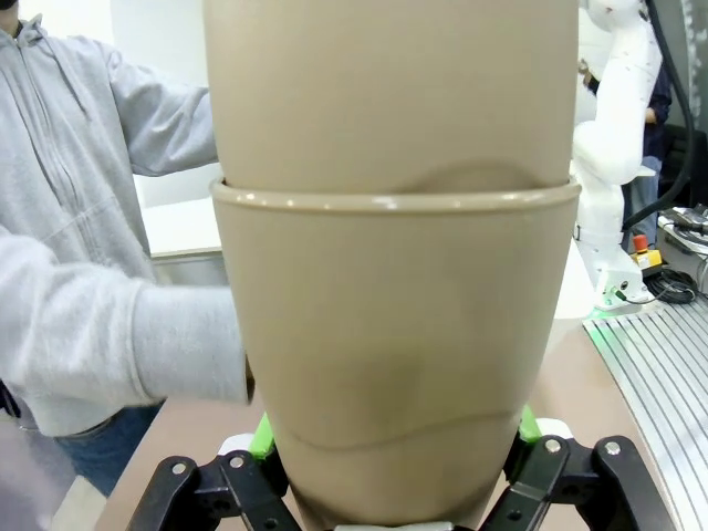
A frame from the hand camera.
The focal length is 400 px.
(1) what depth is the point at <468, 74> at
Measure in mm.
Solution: about 50 millimetres
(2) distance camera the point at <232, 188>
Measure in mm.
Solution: about 66 millimetres
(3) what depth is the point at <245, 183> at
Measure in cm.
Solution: about 6.4 centimetres
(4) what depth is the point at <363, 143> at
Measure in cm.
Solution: about 5.4 centimetres
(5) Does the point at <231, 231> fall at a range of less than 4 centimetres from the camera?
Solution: no
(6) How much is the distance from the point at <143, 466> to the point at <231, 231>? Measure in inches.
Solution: about 18.5 inches
